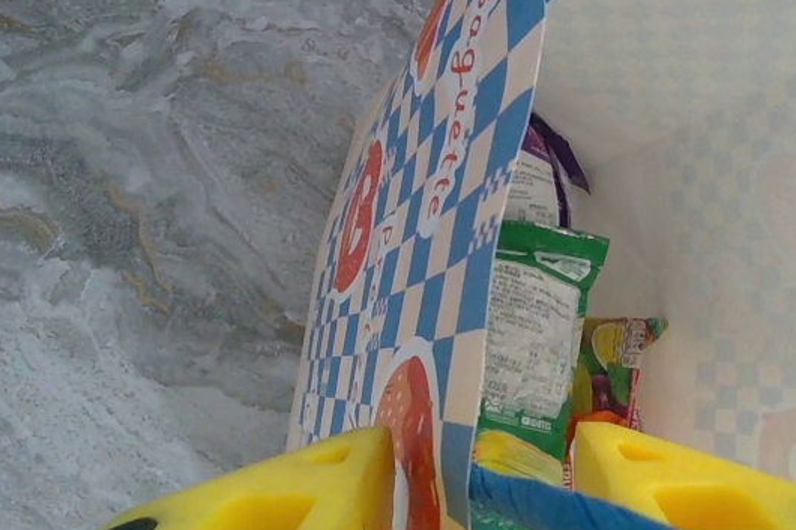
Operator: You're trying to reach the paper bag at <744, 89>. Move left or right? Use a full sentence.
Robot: The lateral correction needed for the paper bag at <744, 89> is to the right.
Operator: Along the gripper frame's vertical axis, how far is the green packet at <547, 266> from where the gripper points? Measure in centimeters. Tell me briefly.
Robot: Move 6.4 cm down.
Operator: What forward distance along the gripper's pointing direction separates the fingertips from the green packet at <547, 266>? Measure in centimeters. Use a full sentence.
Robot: The axial distance from the jaws to the green packet at <547, 266> is 18.0 cm.
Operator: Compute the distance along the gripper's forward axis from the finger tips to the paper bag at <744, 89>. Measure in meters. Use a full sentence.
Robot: The along-axis distance from the fingertips to the paper bag at <744, 89> works out to 0.206 m.
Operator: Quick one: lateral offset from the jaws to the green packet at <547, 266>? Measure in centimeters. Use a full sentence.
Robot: The side-to-side move that centers the gripper on the green packet at <547, 266> is 3.2 cm right.
